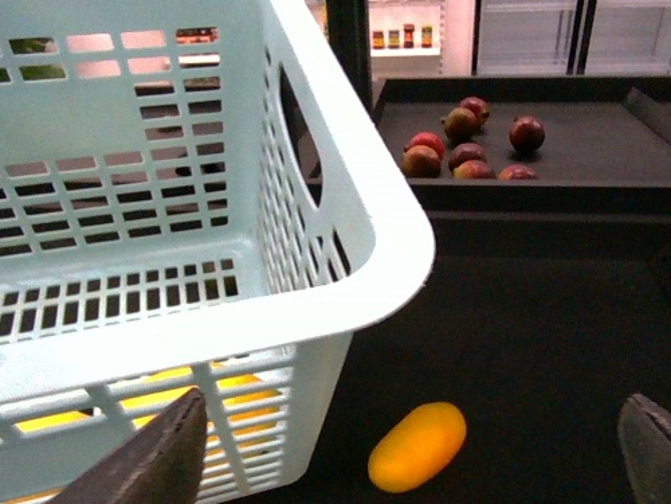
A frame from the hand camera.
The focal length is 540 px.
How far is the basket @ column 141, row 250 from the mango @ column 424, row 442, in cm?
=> 31 cm.
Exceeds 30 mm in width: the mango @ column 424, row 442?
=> Yep.
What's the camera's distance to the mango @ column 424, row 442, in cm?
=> 52 cm.
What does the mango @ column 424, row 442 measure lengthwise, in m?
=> 0.11 m.
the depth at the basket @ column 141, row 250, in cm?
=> 40 cm.
